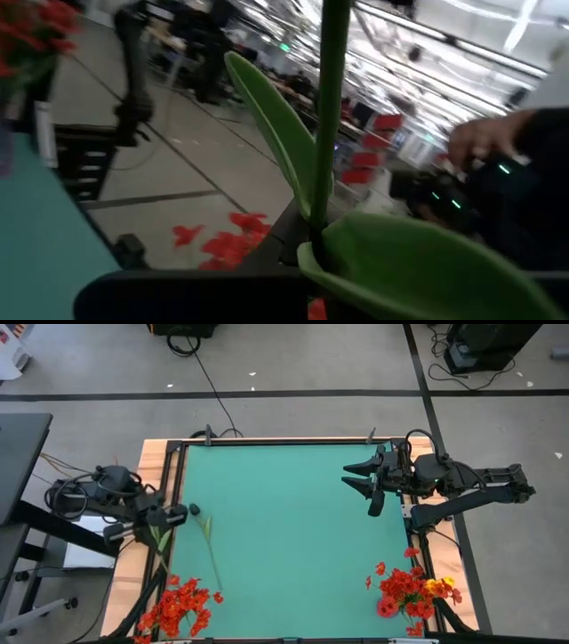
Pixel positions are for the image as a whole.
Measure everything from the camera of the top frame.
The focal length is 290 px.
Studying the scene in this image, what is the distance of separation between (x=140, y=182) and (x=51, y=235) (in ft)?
6.467

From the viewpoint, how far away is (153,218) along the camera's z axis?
2015mm

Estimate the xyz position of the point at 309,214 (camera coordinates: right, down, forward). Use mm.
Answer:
(7, 16, 88)

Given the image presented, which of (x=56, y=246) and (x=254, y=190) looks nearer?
(x=56, y=246)

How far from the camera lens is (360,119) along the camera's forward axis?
4797 millimetres

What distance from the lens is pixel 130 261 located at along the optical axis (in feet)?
1.580

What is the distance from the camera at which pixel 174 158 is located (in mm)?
2947

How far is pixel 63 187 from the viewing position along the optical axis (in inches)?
23.32

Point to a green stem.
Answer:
[327, 125]

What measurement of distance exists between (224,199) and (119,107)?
1.980 m

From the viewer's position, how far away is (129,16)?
84.8 cm

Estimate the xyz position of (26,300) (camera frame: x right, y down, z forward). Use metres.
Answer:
(-0.351, 0.185, 0.385)

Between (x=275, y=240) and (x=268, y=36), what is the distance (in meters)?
5.621

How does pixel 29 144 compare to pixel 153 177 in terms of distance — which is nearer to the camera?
pixel 29 144

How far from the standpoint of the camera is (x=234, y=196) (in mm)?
2878

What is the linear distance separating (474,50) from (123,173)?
12.083ft

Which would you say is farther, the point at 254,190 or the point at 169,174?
the point at 254,190

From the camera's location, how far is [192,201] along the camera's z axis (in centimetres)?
244.2
